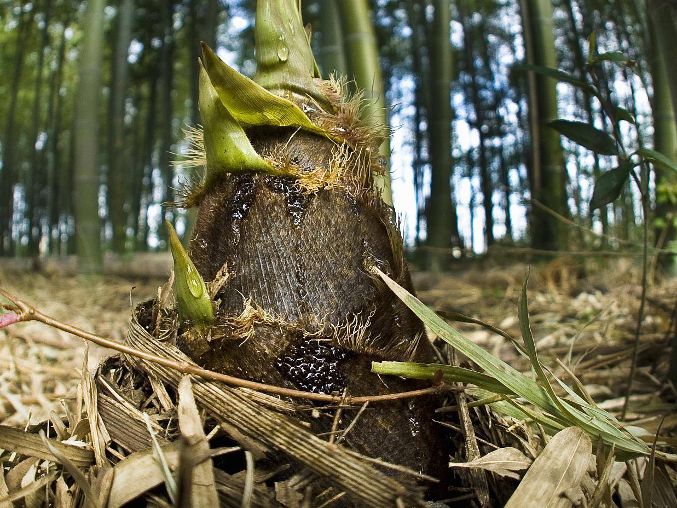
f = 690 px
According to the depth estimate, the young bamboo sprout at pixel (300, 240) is 31.0 cm from the camera.
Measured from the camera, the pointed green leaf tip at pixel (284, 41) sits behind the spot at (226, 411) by 5.9 cm.
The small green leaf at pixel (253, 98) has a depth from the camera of 30.8 cm.
